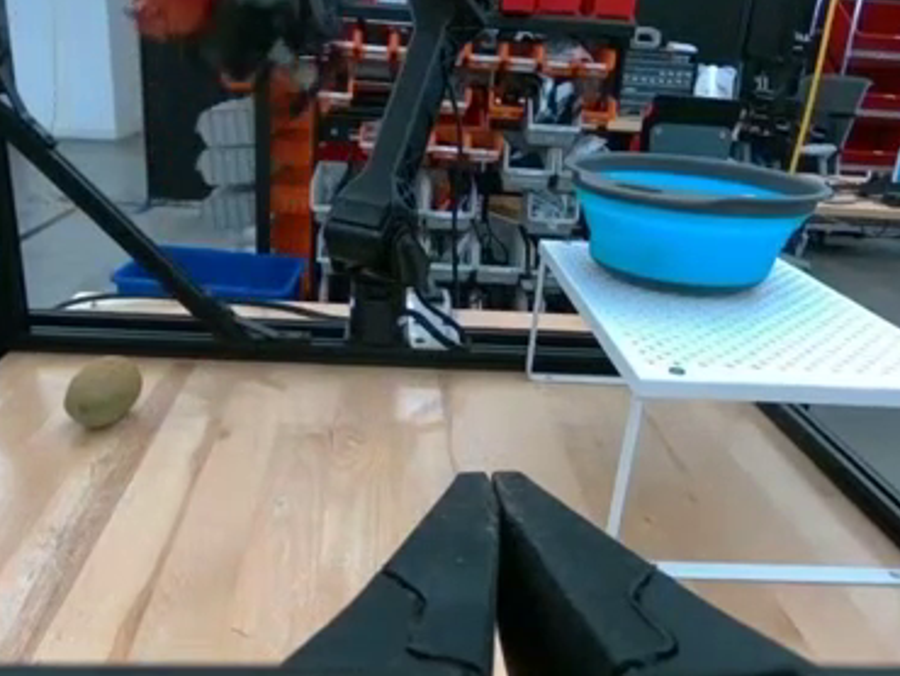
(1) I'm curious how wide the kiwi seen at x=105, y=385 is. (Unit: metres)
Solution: 0.064m
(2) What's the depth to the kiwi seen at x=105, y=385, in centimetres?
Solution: 62.5cm
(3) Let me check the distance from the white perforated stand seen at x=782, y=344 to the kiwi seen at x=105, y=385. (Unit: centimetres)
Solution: 49.7cm
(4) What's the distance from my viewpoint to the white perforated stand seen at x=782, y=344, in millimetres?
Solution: 502mm
